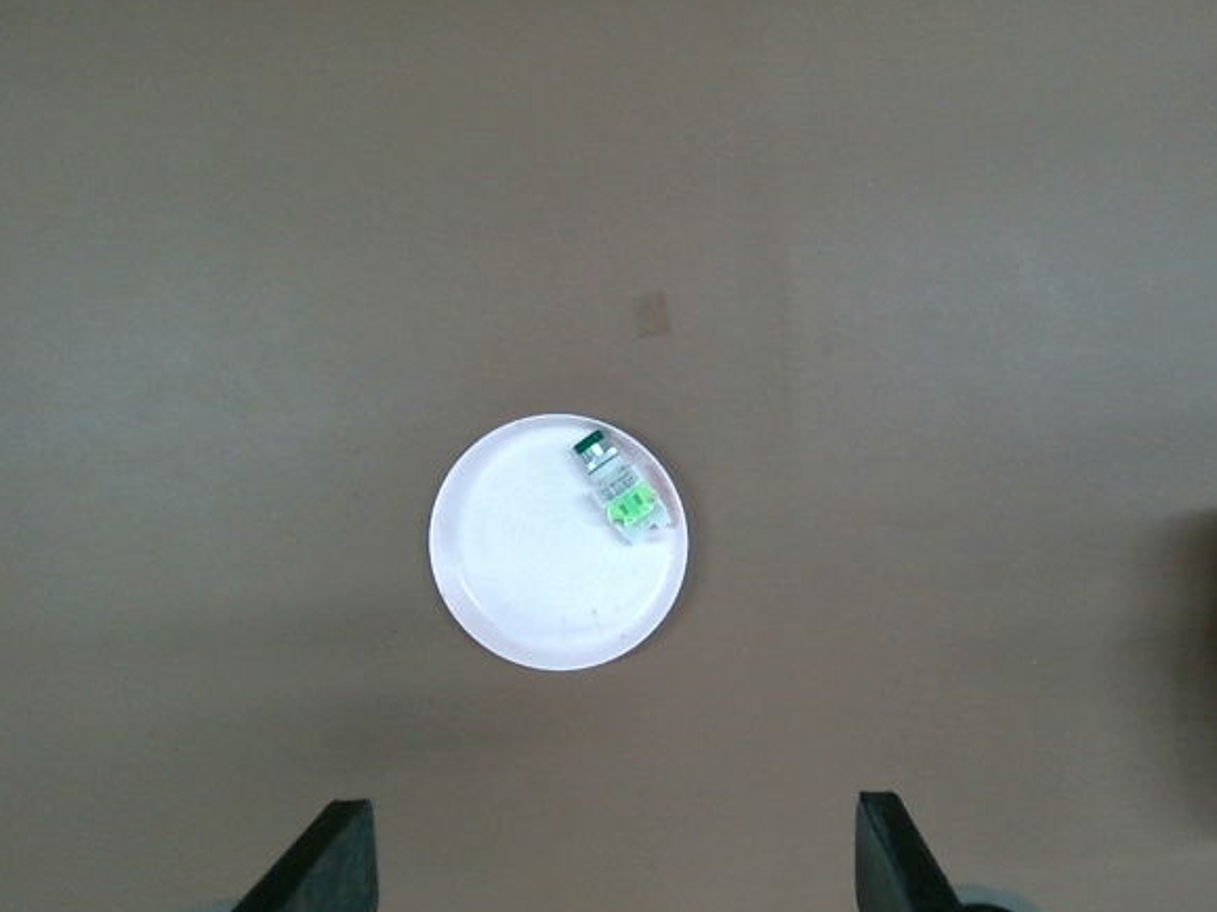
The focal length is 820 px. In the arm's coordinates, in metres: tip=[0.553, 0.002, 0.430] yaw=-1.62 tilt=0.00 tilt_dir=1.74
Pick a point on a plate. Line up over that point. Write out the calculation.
Plate: at (537, 574)
Spot straight below the gripper: (661, 538)
Offset right in the picture ≈ -0.092 m
Offset up in the picture ≈ -0.026 m
Picture right, in the arm's axes = (cos(yaw), sin(yaw)) = (cos(-1.62), sin(-1.62)) = (-0.049, -0.999)
Picture up, in the arm's axes = (-sin(yaw), cos(yaw)) = (0.999, -0.049)
Move = offset right · picture right + offset up · picture up = -0.092 · (-0.049, -0.999) + (-0.026) · (0.999, -0.049) = (-0.021, 0.093) m
Goal = tip + move = (0.553, 0.002) + (-0.021, 0.093) = (0.532, 0.095) m
Length of the move = √((-0.021)² + 0.093²) = 0.095 m
Lined up before the move (within 0.02 m)? 0.095 ≥ 0.02, so no
